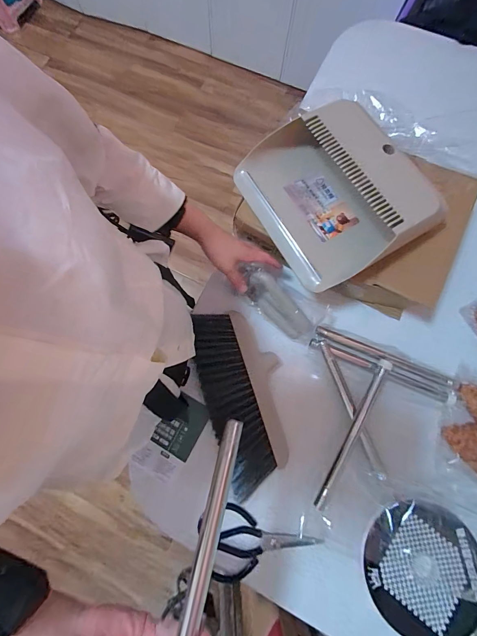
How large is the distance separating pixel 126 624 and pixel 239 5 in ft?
6.056

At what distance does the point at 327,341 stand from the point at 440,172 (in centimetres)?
35.7

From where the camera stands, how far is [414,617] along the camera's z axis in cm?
54.5

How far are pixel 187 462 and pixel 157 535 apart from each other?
0.835 m

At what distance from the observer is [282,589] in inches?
22.23

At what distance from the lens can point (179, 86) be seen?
1.354 meters

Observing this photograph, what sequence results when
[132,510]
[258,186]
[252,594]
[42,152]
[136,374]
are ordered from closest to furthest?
1. [42,152]
2. [136,374]
3. [258,186]
4. [252,594]
5. [132,510]

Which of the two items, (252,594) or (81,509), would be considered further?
(81,509)

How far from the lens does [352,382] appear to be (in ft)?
1.977

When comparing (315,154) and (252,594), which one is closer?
(315,154)

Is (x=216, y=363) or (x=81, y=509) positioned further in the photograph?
(x=81, y=509)

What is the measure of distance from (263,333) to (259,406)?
127mm

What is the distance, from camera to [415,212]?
44.7cm

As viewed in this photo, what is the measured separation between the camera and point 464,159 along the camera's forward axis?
0.576m

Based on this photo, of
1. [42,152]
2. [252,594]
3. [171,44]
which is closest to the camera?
[42,152]

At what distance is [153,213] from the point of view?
16.23 inches

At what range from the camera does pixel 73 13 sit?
1.348 m

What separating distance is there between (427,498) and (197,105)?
1598 mm

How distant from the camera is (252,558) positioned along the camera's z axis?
556 millimetres

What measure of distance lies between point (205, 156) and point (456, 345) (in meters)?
1.224

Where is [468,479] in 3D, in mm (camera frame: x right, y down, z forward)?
(352, 239, 556)

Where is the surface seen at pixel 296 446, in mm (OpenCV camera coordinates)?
(93, 204, 572)

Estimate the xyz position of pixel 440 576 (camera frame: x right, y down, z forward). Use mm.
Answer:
(297, 374, 556)
